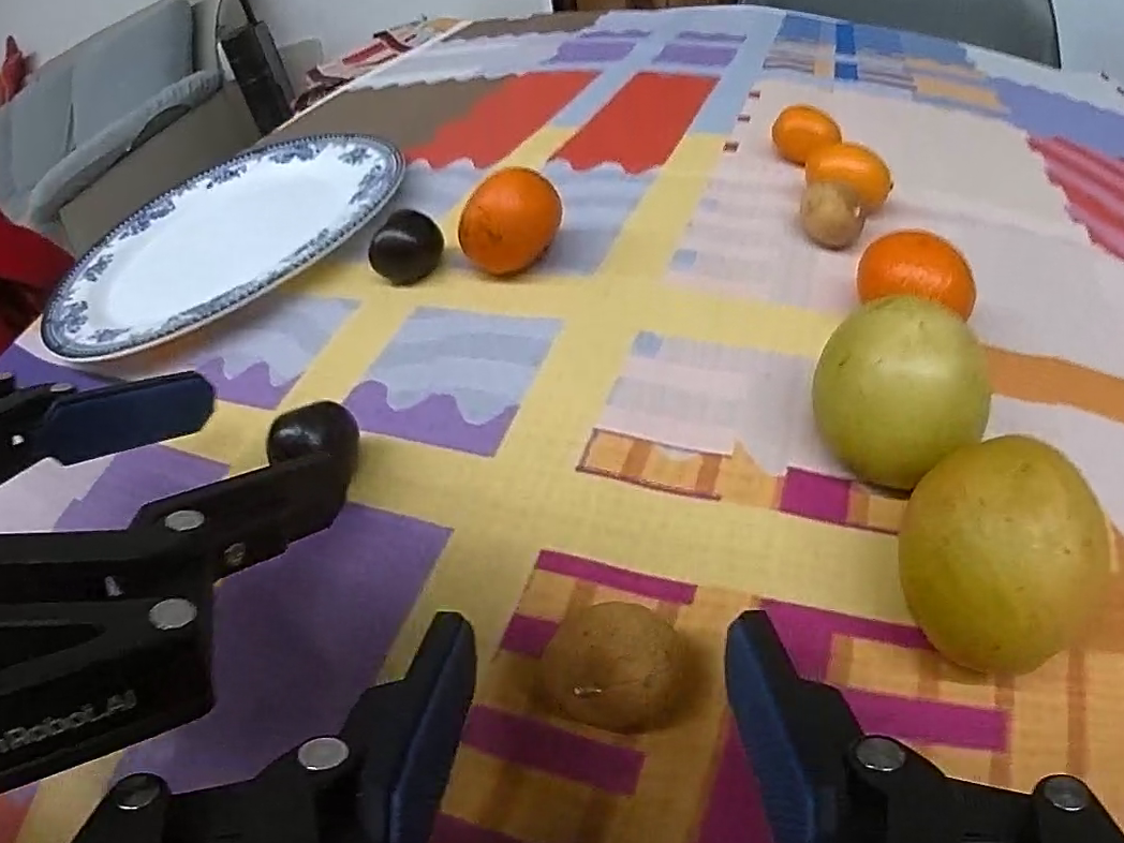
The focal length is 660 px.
Input: Give me the width of the brown kiwi near (x=612, y=665), please. (Unit: centimetres) A rough figure will do. Leave out the unit.
Output: 3
Input: Need the farther of the green apple near (x=900, y=389) and the yellow pear near (x=1002, y=555) from the camera.
Output: green apple
